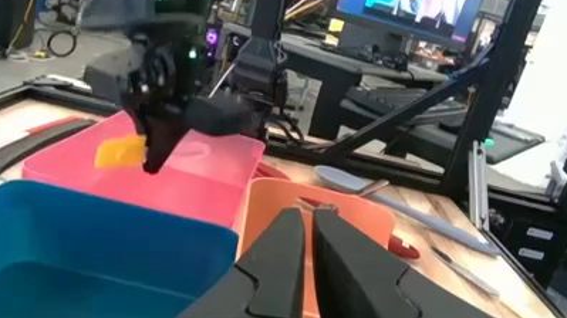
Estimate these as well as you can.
The distance between the lens and the spot at pixel (506,48) is 71.0 centimetres.
The distance between the lens and the spot at pixel (391,181) is 82.0 centimetres.
The distance between the lens and the spot at pixel (465,198) is 81.1 centimetres.
The distance between the lens and the spot at pixel (3,61) is 286.3 centimetres.
The distance between the lens and the spot at pixel (51,271) is 37.0 centimetres.
